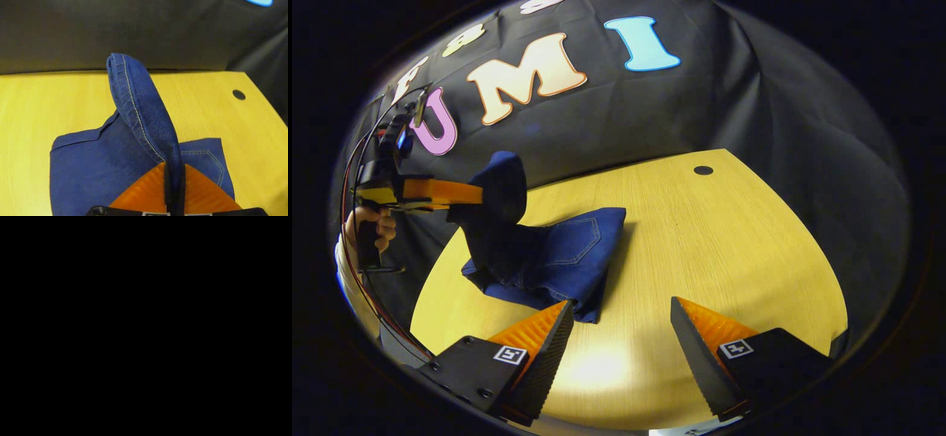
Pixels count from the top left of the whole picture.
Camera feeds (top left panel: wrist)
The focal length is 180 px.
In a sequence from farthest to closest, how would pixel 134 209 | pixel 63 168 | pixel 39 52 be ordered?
pixel 39 52, pixel 63 168, pixel 134 209

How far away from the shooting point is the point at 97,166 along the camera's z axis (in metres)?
0.285

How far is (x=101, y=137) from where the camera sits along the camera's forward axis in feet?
1.092

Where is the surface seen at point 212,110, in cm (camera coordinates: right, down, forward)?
(19.1, 0.9, 45.6)

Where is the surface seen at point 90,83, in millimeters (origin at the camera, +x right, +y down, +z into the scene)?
(-151, -75, 468)

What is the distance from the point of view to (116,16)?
14.24 inches

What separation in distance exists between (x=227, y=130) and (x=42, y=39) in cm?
56.7

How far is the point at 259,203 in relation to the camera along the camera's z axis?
27.5 centimetres

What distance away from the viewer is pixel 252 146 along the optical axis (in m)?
0.385

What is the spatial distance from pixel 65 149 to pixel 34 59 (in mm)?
315

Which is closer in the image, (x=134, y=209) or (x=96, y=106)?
(x=134, y=209)

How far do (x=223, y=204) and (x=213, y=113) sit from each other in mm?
404

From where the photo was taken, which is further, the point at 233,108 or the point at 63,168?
the point at 233,108

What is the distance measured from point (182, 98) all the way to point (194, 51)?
177 millimetres

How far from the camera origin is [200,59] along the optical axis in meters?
0.526

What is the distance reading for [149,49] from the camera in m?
0.468

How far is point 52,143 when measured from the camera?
0.337m

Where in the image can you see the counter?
(12, 126)

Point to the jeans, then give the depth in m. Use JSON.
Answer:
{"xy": [93, 169], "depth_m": 0.281}
